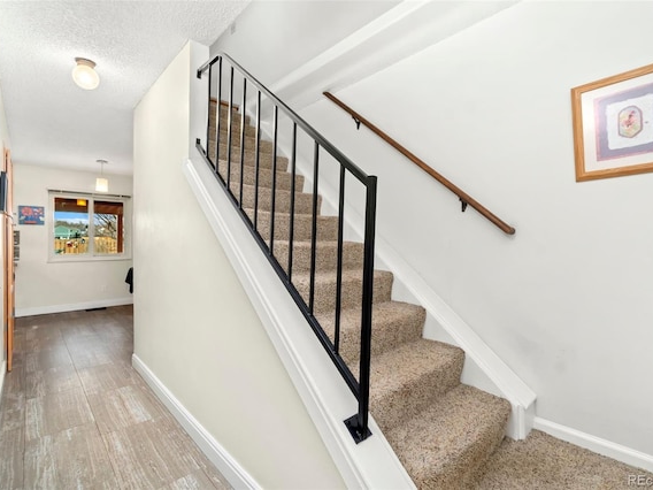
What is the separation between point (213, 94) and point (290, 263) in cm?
279

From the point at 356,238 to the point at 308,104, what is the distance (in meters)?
1.36

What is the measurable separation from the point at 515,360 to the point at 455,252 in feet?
2.21

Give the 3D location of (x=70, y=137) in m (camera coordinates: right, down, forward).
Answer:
(-3.02, -1.27, 3.90)

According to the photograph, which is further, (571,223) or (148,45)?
(148,45)

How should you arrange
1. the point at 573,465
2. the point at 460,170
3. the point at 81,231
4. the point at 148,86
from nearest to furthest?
the point at 573,465
the point at 460,170
the point at 148,86
the point at 81,231

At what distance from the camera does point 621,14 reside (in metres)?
1.40

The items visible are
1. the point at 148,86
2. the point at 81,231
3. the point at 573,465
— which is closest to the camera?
the point at 573,465

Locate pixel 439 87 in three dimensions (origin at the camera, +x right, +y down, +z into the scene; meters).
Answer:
(0.73, -1.00, 2.04)

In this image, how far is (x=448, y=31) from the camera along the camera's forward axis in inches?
76.8

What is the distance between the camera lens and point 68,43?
2.07 m

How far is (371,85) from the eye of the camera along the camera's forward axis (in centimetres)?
244

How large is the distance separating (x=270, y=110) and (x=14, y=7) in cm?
206

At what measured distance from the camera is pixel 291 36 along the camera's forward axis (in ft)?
7.91

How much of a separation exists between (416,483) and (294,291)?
0.83 metres

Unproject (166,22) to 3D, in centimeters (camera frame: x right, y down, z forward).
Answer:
(-95, -132, 194)

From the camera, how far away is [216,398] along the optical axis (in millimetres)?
1820

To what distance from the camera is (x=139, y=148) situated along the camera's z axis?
3.00 meters

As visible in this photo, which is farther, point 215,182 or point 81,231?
point 81,231

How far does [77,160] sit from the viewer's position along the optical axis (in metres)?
4.99

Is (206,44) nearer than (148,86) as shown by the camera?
Yes

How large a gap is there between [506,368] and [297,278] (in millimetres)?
1250

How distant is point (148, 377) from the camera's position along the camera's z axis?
2.73m
